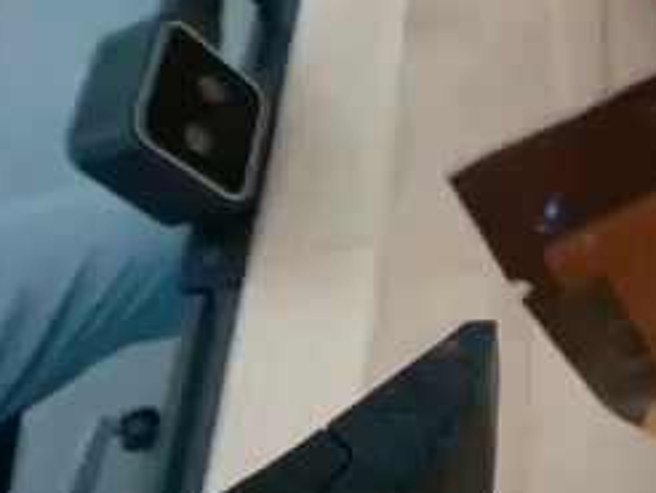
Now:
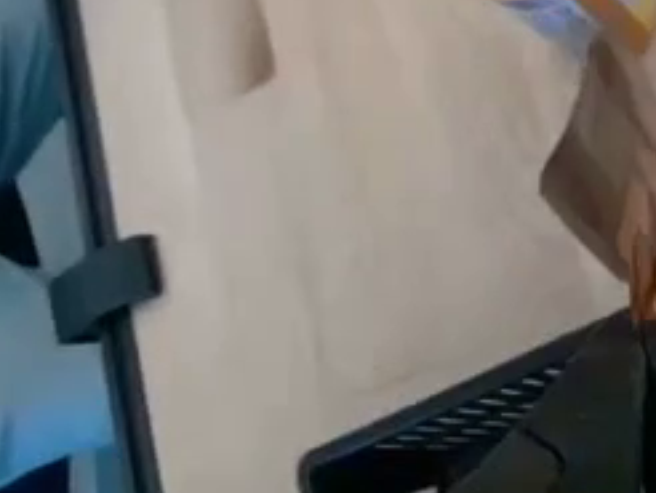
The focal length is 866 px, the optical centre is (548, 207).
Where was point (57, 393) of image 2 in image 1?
out of view
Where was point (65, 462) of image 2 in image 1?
out of view
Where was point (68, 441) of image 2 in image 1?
out of view
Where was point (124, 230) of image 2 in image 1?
out of view
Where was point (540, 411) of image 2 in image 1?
on the gripper
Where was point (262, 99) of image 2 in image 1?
out of view
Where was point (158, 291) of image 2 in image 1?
out of view
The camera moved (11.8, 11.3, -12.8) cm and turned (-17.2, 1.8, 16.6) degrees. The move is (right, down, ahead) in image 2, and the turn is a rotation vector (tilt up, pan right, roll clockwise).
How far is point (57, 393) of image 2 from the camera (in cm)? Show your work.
In image 1: out of view, so can't triangulate
Estimated depth ≈ 74.3 cm
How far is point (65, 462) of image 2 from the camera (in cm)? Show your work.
In image 1: out of view, so can't triangulate
Estimated depth ≈ 80.7 cm
